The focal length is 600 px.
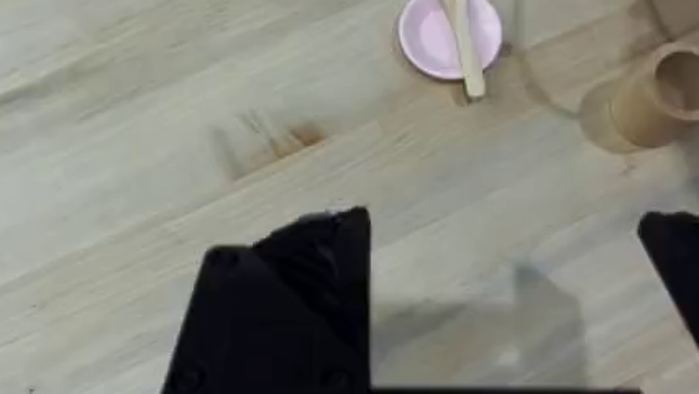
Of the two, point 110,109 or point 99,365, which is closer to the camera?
point 99,365

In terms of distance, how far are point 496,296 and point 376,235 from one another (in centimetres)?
9.5

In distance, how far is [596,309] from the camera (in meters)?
0.418

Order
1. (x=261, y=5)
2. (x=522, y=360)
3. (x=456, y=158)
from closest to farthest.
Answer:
(x=522, y=360) < (x=456, y=158) < (x=261, y=5)

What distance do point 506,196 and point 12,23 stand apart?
1.320 feet

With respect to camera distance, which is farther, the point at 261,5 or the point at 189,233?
the point at 261,5

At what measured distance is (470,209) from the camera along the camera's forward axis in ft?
1.427

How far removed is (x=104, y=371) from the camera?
41.2 cm

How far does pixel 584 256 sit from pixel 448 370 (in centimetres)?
12.8

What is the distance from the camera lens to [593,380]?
0.406 meters

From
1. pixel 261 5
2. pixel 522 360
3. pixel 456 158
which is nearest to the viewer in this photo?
pixel 522 360

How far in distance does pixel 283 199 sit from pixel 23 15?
253 mm

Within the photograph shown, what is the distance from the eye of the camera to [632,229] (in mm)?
430

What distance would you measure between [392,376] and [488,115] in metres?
0.204

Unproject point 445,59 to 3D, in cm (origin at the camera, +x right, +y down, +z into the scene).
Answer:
(7.4, -10.6, 45.7)

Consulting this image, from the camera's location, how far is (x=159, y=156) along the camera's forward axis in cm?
44.6

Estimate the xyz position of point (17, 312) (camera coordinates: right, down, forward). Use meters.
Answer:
(-0.228, 0.079, 0.422)

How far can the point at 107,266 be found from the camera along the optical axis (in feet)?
1.405

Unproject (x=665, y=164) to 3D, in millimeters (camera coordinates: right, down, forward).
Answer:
(238, -24, 441)

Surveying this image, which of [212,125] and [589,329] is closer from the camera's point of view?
[589,329]

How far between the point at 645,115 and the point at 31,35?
461 millimetres

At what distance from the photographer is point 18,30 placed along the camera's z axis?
0.471 meters

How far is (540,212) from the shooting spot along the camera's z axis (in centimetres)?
43.4
